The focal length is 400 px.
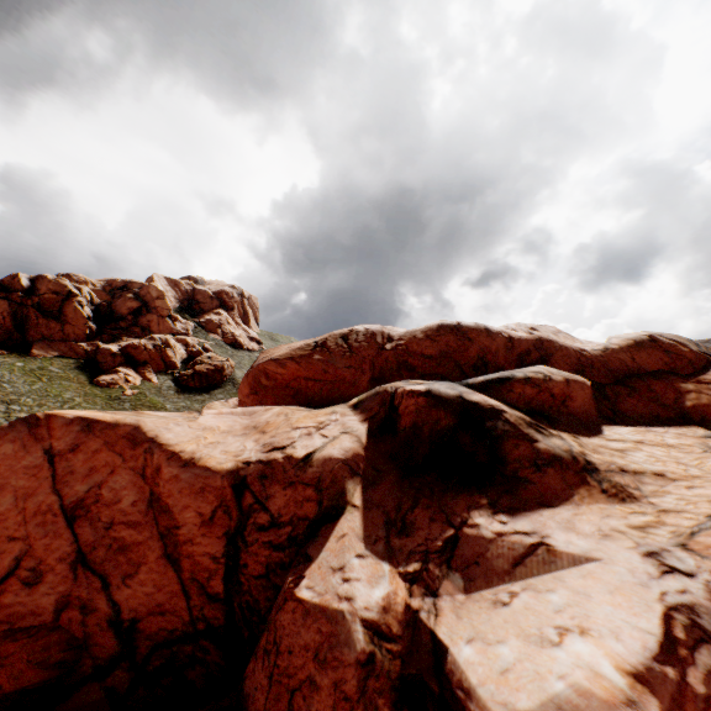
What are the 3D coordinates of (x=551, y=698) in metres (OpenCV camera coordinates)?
(3.94, 6.90, 7.92)

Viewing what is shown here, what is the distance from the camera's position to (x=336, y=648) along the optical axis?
10.3 meters

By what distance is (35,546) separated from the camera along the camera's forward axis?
1552 centimetres

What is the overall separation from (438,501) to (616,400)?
13.9m

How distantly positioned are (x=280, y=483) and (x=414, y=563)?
5999mm

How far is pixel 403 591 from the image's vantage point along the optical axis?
11847 mm

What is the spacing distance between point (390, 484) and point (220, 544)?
697 cm

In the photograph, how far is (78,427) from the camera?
17517mm

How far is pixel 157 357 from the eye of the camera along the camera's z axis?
201 feet

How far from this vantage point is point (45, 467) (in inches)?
651

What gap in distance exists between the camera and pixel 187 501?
15366 mm

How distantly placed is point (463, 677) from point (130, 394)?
179 feet

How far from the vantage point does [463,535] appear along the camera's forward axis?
1352 centimetres

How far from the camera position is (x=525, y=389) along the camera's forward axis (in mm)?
19542

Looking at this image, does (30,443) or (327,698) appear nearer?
(327,698)

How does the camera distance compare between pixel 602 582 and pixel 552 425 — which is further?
pixel 552 425

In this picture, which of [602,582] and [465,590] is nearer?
[602,582]

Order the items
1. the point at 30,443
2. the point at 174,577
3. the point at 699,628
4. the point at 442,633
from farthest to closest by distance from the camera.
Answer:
1. the point at 30,443
2. the point at 174,577
3. the point at 442,633
4. the point at 699,628

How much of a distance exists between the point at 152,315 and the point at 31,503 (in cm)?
5980

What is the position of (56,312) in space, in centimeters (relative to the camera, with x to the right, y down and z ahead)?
(-4389, -620, 5819)

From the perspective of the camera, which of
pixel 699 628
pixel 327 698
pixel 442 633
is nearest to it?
pixel 699 628

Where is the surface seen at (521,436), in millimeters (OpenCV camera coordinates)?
(6925, 3379, 16406)

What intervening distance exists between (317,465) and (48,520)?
10942 millimetres
